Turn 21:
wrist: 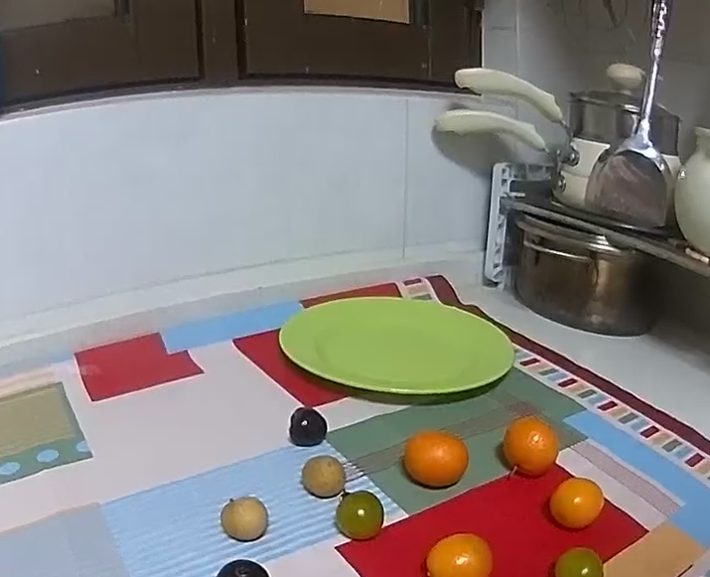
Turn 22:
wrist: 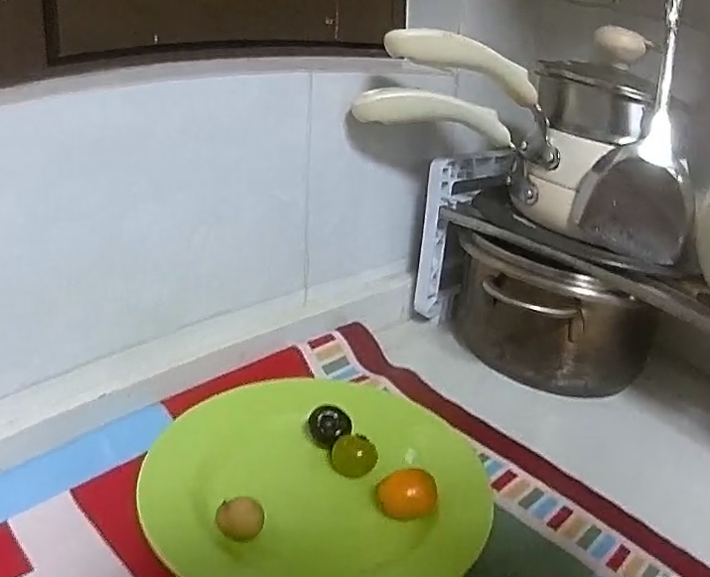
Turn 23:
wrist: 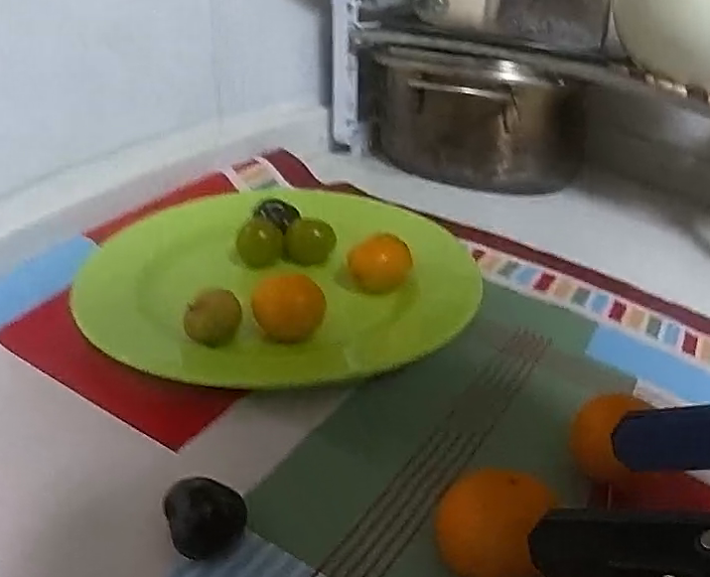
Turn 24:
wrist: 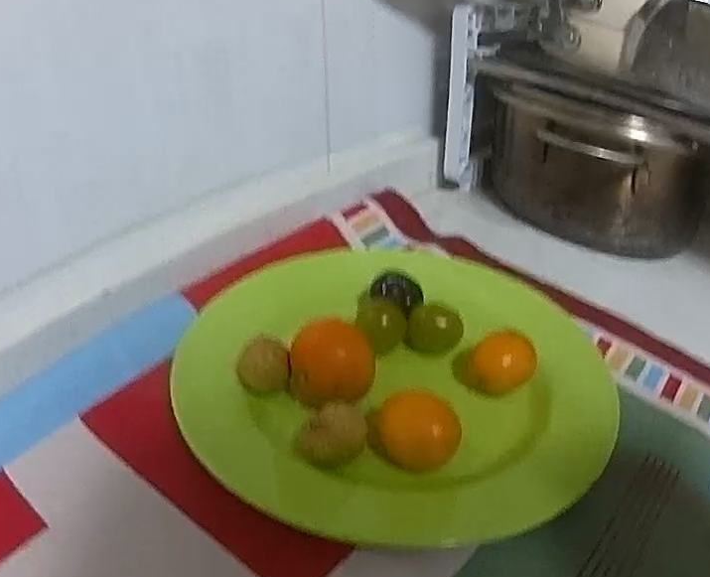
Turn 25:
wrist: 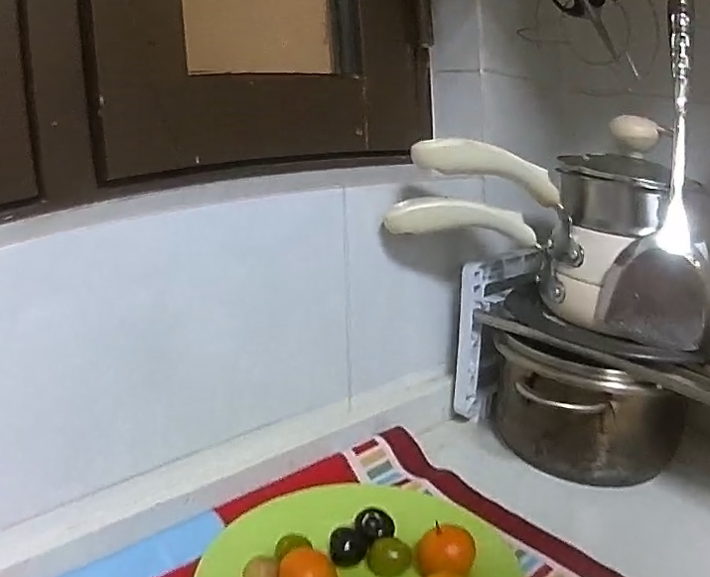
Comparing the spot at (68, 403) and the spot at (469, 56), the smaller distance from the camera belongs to the spot at (68, 403).
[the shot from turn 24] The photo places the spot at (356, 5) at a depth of 0.411 m.
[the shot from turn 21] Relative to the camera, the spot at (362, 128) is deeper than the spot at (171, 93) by 0.102 m.
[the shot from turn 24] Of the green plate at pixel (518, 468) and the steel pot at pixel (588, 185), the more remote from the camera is the steel pot.
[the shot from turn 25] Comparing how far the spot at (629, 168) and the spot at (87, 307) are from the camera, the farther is the spot at (629, 168).
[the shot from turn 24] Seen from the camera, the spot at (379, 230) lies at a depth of 0.441 m.
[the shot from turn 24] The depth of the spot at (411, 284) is 0.340 m.
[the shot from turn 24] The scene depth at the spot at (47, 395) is 0.280 m.
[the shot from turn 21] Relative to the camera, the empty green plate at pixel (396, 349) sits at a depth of 0.593 m.
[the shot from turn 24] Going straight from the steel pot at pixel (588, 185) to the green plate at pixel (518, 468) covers 0.264 m.
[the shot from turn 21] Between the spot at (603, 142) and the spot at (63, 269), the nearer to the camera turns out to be the spot at (63, 269).
